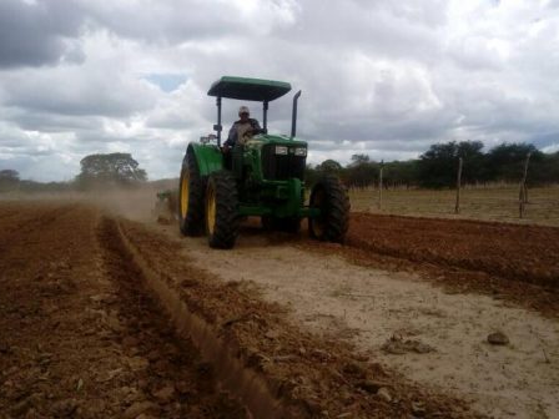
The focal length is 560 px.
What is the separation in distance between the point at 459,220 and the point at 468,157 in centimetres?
3422

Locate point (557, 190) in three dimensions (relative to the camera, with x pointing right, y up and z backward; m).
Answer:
(15.54, 1.08, -30.95)

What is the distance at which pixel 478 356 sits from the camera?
3.49m

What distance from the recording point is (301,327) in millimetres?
4107

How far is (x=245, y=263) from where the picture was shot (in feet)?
23.3

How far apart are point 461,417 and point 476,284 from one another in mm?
3342

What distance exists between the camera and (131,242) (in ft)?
29.8

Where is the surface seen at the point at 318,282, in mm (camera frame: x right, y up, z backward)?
(410, -759, -5819)

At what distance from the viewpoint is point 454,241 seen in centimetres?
882

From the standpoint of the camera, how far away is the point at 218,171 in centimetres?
857

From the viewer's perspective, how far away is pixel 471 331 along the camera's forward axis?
4.05 m

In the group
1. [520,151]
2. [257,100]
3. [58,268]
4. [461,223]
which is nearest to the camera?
[58,268]

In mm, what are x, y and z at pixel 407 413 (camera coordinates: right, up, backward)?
(607, -969, -2645)

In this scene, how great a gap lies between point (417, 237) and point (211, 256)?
145 inches

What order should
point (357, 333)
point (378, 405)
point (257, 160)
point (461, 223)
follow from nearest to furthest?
point (378, 405) < point (357, 333) < point (257, 160) < point (461, 223)

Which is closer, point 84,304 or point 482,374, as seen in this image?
point 482,374

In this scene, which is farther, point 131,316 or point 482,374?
point 131,316

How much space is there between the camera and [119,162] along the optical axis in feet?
148

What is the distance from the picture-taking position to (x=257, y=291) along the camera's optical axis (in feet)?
17.8

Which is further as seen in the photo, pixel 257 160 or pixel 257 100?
pixel 257 100

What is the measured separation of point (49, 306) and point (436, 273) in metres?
4.03

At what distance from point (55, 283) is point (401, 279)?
139 inches

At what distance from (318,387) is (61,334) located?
2.11m
